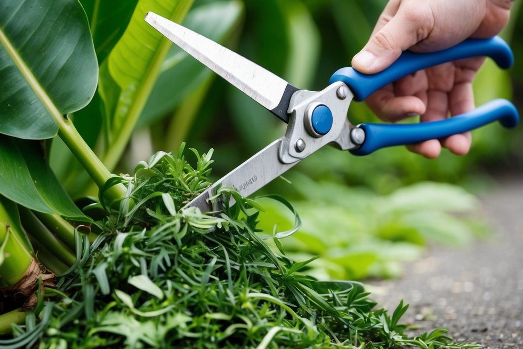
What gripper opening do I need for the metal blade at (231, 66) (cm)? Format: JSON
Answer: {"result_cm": 1.7}
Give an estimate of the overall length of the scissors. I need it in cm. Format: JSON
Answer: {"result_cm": 23.5}
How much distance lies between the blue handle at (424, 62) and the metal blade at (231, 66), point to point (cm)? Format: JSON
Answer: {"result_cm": 15.5}
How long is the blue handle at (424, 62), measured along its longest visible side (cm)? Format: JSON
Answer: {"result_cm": 12.7}
